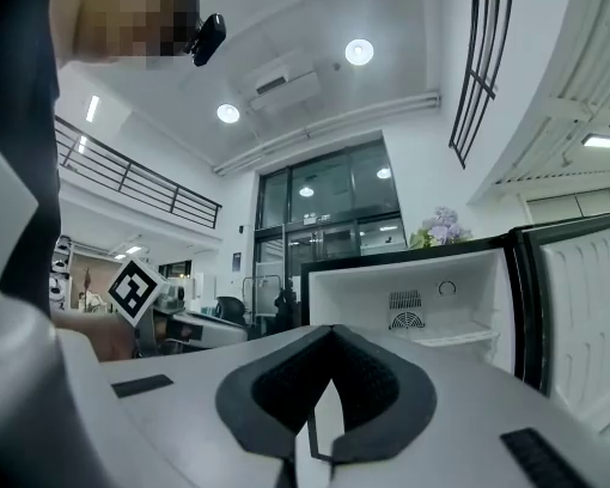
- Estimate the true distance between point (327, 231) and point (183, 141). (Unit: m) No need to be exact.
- Looks like 4.40 meters.
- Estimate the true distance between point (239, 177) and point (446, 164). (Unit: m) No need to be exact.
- Looks like 5.04 meters.
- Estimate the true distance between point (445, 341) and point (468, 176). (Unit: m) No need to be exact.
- Looks like 3.26 meters.
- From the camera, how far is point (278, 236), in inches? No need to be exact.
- That's 164 inches.
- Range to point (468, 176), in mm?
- Depth: 2097 millimeters.
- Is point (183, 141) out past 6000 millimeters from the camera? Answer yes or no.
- No
